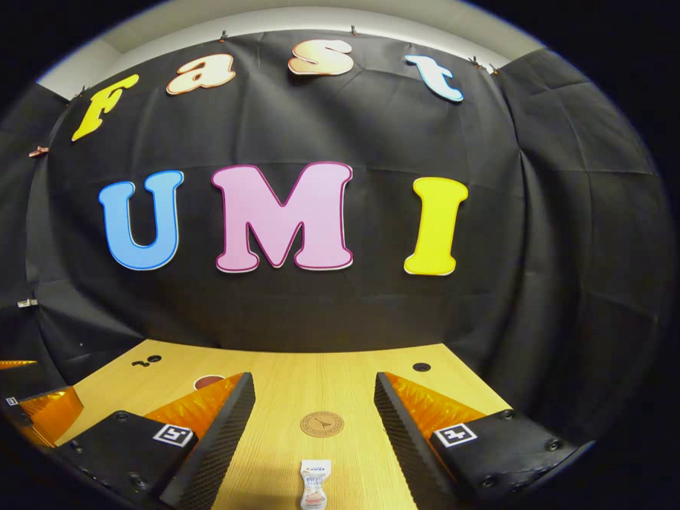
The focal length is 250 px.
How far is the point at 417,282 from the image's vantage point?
68.9 cm

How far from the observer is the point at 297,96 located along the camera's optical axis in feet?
1.777

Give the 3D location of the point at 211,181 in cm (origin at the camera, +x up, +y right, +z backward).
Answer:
(22.2, -32.2, -54.4)

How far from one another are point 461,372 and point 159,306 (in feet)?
3.097

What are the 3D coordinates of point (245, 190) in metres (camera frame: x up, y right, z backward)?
(0.184, -0.229, -0.562)

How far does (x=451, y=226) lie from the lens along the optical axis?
65.2 cm

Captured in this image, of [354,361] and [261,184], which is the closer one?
[261,184]

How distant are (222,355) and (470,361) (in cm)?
87.1

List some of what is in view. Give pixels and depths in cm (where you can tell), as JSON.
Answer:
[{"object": "round coaster", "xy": [322, 424], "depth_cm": 38.4}, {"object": "toothpaste", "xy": [314, 488]}]

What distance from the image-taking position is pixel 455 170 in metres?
0.634

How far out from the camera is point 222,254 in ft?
1.939

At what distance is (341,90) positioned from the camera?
0.554 m

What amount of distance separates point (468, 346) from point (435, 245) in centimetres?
45.6

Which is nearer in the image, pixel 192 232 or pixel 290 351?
pixel 192 232

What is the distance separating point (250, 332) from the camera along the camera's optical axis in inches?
26.70

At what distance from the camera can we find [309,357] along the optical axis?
0.688 m

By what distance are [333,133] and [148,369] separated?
3.018 feet
